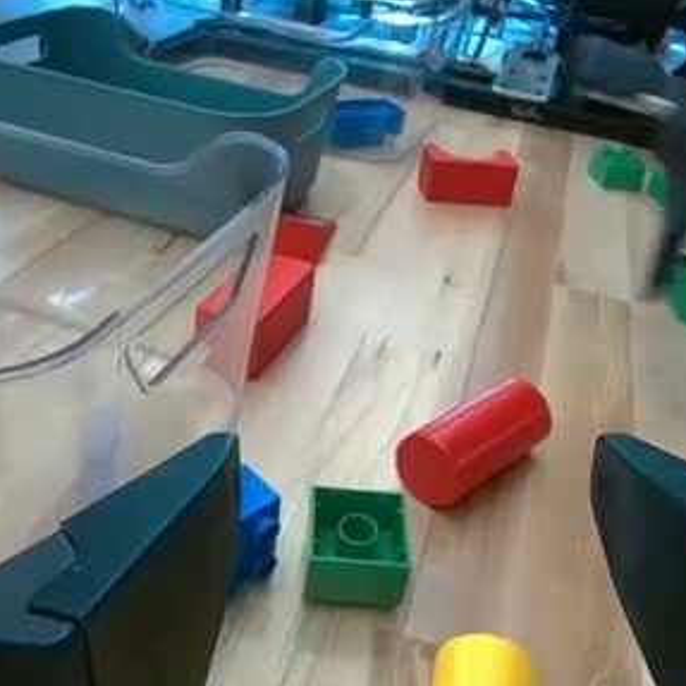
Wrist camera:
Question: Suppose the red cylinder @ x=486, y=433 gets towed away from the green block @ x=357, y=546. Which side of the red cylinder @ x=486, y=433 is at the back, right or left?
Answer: left

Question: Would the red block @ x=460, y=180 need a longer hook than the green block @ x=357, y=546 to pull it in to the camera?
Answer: yes

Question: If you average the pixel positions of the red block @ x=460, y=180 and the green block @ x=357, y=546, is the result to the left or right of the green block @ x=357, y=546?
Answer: right

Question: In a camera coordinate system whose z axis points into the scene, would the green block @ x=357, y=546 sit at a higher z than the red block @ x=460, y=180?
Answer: no

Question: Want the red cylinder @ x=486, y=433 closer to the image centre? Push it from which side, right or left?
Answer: right

